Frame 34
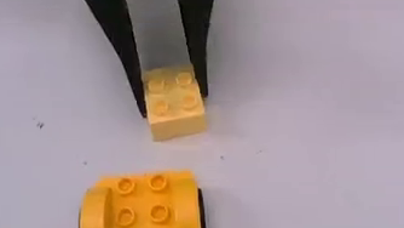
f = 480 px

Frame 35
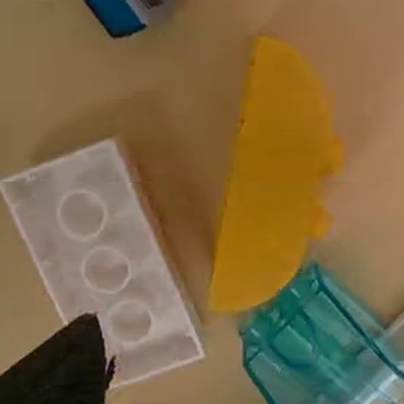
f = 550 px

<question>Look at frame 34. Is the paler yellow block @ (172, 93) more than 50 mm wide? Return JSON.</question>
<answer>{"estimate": false}</answer>
